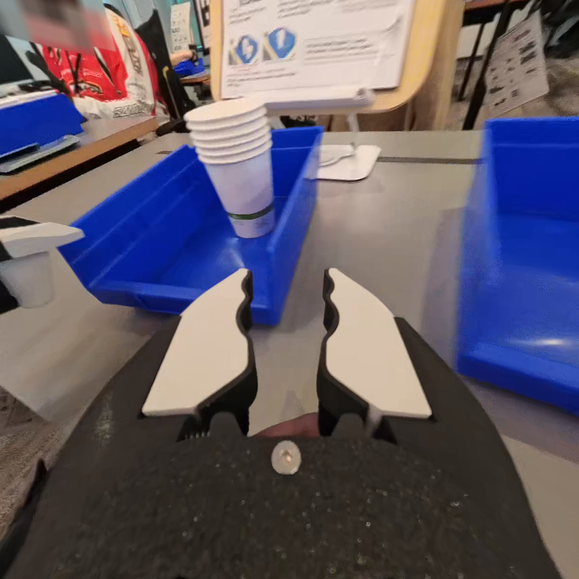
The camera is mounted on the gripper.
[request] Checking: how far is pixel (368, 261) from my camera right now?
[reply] Roughly 0.295 m from the viewpoint.
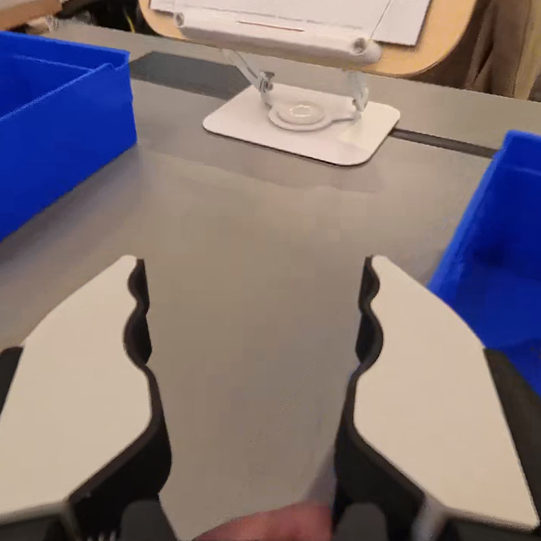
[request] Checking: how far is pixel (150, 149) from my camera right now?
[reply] Roughly 0.520 m from the viewpoint.
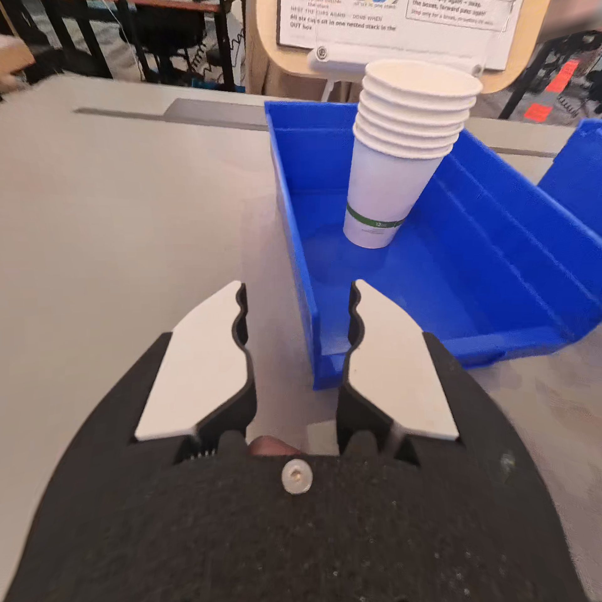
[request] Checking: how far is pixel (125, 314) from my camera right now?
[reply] Roughly 0.227 m from the viewpoint.
